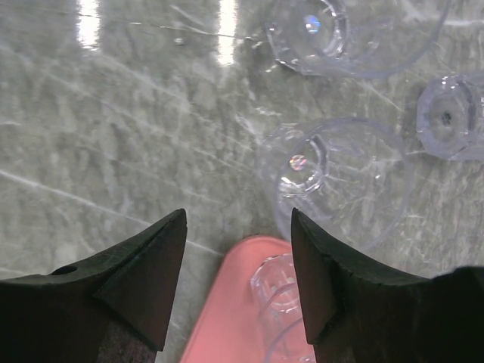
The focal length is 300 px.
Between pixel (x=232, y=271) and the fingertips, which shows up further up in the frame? the fingertips
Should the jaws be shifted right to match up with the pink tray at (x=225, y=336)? no
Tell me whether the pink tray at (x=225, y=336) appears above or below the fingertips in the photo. below
